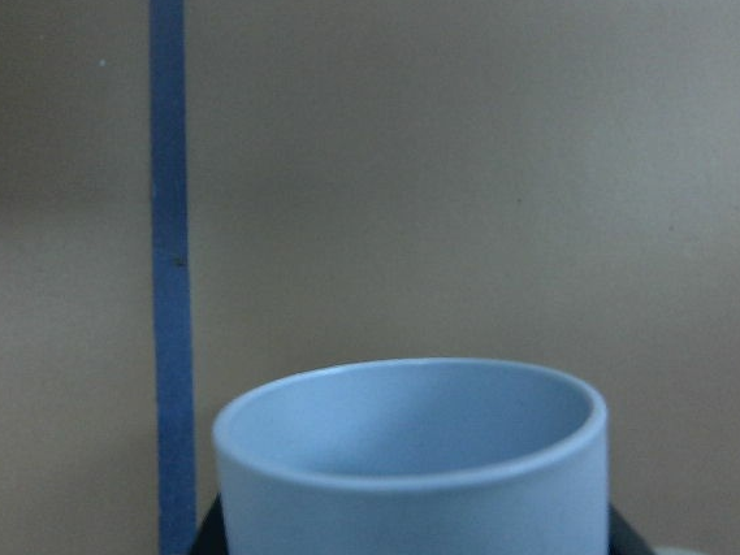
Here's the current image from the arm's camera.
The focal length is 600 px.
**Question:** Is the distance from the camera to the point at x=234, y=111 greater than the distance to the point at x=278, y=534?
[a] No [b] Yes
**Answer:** b

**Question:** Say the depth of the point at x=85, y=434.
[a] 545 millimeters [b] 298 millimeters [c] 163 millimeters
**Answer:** c

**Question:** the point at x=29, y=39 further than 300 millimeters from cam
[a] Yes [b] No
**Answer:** b

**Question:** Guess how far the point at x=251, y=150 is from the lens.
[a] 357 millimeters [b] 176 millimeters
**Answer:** b

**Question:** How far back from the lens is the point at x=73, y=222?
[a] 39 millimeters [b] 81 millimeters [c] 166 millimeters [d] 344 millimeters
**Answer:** c

